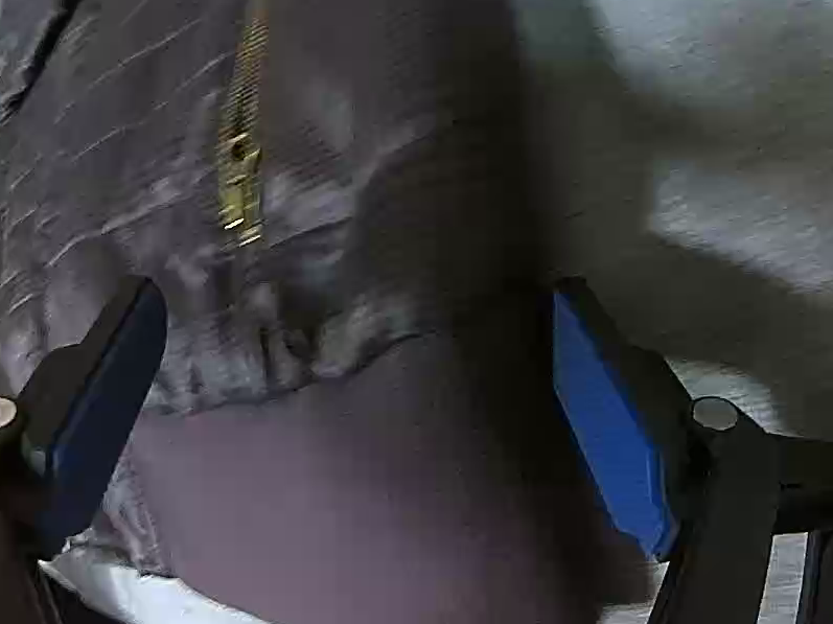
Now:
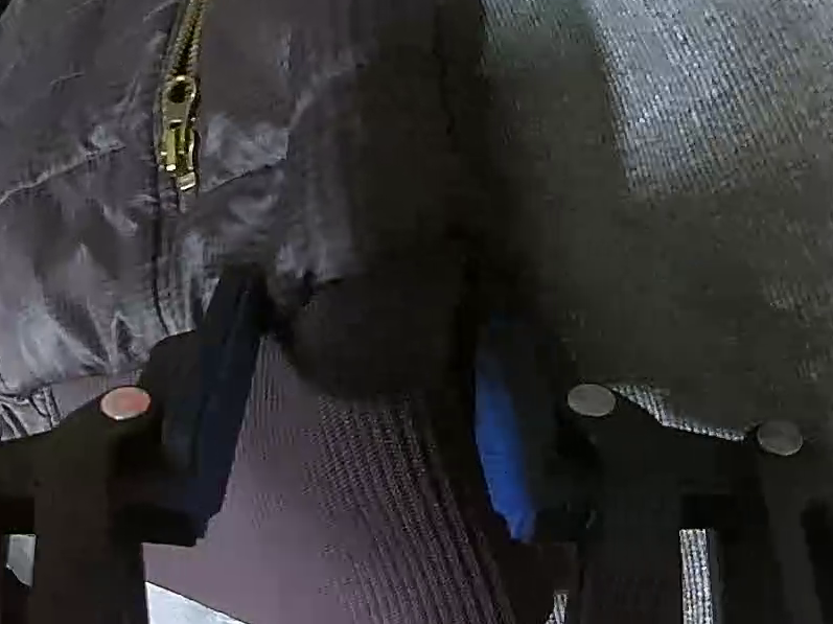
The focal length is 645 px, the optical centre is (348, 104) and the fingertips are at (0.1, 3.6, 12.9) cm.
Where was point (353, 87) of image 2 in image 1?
[420, 155]
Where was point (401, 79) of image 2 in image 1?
[461, 147]
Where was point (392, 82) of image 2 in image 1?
[454, 150]
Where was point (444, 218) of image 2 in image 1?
[502, 273]
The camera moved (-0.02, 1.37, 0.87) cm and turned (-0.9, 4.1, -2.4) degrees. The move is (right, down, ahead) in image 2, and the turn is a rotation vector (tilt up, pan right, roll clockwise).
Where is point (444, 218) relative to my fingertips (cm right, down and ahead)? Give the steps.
In image 1: (502, 273)
Lens distortion: too large to triangulate
Depth by eye ≈ 11.1 cm
Right of the camera = (x - centre x) * depth / focal length = (444 - 348) * 11.1 / 645 = 1.7 cm
Down from the camera = (y - centre y) * depth / focal length = (218 - 104) * 11.1 / 645 = 2.0 cm
From the fingertips = (right, down, depth) - fingertips = (1.7, 2.0, 11.1) - (0.1, 3.6, 12.9) = (1.6, -1.6, -1.8) cm
If I closed now, would that point be between the fingertips? no
